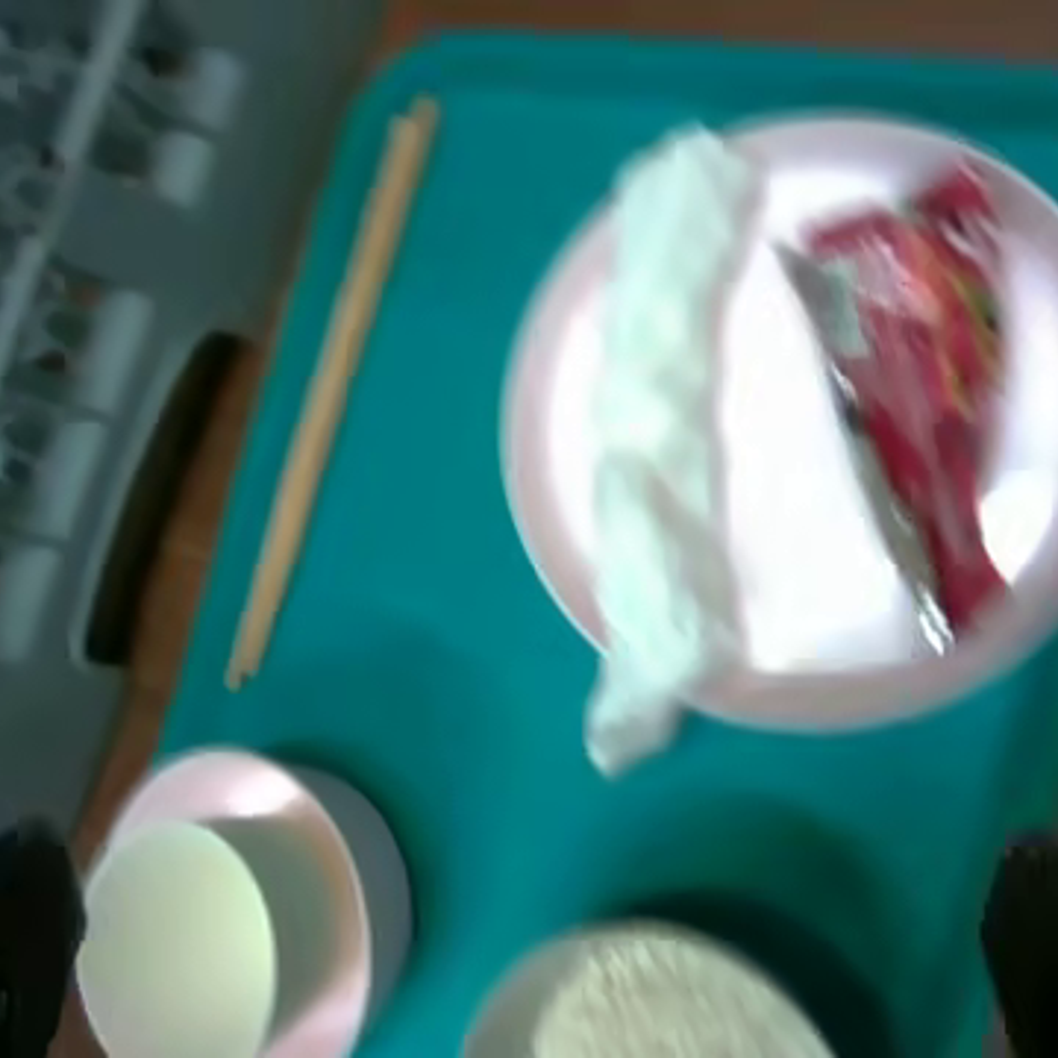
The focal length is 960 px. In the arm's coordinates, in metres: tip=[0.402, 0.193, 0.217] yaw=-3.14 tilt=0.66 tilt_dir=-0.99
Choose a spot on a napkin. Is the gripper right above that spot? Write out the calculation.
Napkin: at (668, 442)
Going straight down, the gripper lands at: (799, 716)
Offset right in the picture ≈ -0.043 m
Offset up in the picture ≈ 0.088 m
Picture right, in the arm's axes = (cos(yaw), sin(yaw)) = (cos(-3.14), sin(-3.14)) = (-1.000, -0.002)
Picture up, in the arm's axes = (-sin(yaw), cos(yaw)) = (0.002, -1.000)
Move = offset right · picture right + offset up · picture up = -0.043 · (-1.000, -0.002) + 0.088 · (0.002, -1.000) = (0.043, -0.088) m
Goal = tip + move = (0.402, 0.193) + (0.043, -0.088) = (0.445, 0.105) m
Distance to move = √(0.043² + (-0.088)²) = 0.098 m
Lined up (within 0.02 m)? 0.098 ≥ 0.02, so no
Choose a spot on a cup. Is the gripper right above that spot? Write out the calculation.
Cup: at (198, 927)
Going straight down, the gripper lands at: (799, 716)
Offset right in the picture ≈ -0.161 m
Offset up in the picture ≈ -0.062 m
Picture right, in the arm's axes = (cos(yaw), sin(yaw)) = (cos(-3.14), sin(-3.14)) = (-1.000, -0.002)
Picture up, in the arm's axes = (-sin(yaw), cos(yaw)) = (0.002, -1.000)
Move = offset right · picture right + offset up · picture up = -0.161 · (-1.000, -0.002) + (-0.062) · (0.002, -1.000) = (0.161, 0.062) m
Goal = tip + move = (0.402, 0.193) + (0.161, 0.062) = (0.563, 0.255) m
Distance to move = √(0.161² + 0.062²) = 0.173 m
Lined up (within 0.02 m)? 0.173 ≥ 0.02, so no
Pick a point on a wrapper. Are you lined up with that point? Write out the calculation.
Wrapper: at (918, 354)
Going straight down, the gripper lands at: (799, 716)
Offset right in the picture ≈ 0.036 m
Offset up in the picture ≈ 0.105 m
Picture right, in the arm's axes = (cos(yaw), sin(yaw)) = (cos(-3.14), sin(-3.14)) = (-1.000, -0.002)
Picture up, in the arm's axes = (-sin(yaw), cos(yaw)) = (0.002, -1.000)
Move = offset right · picture right + offset up · picture up = 0.036 · (-1.000, -0.002) + 0.105 · (0.002, -1.000) = (-0.036, -0.105) m
Goal = tip + move = (0.402, 0.193) + (-0.036, -0.105) = (0.366, 0.088) m
Distance to move = √((-0.036)² + (-0.105)²) = 0.111 m
Lined up (within 0.02 m)? 0.111 ≥ 0.02, so no
